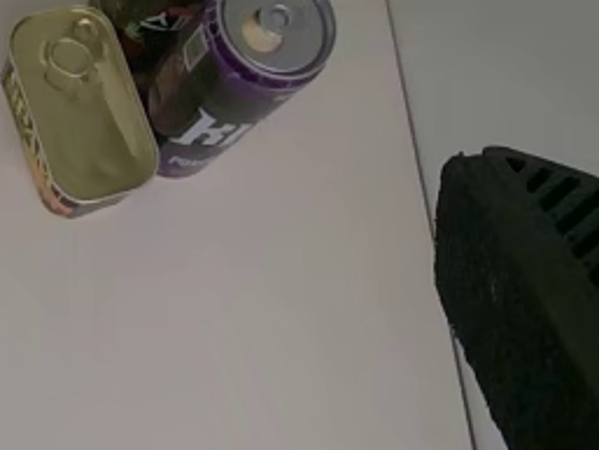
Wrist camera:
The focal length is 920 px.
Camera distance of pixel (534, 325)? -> Roughly 9.0 cm from the viewpoint.
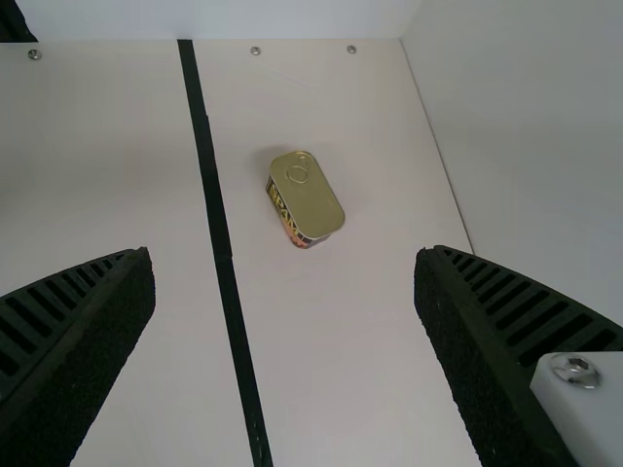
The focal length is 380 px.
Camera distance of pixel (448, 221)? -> Roughly 50.0 cm from the viewpoint.
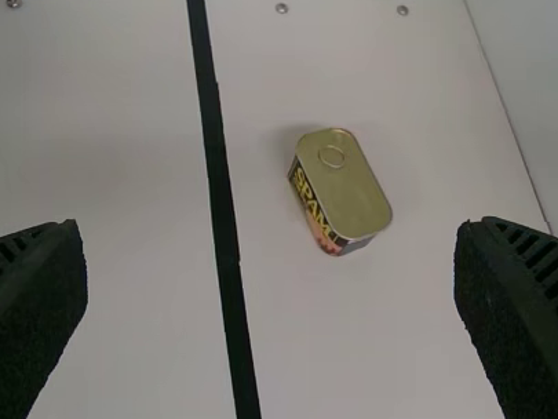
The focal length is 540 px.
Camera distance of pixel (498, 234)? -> Roughly 10.2 cm from the viewpoint.
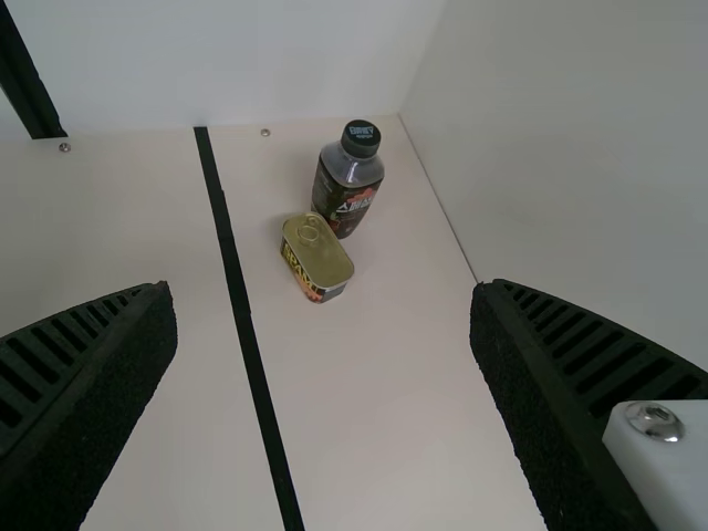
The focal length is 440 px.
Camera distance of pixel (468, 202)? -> Roughly 59.4 cm from the viewpoint.
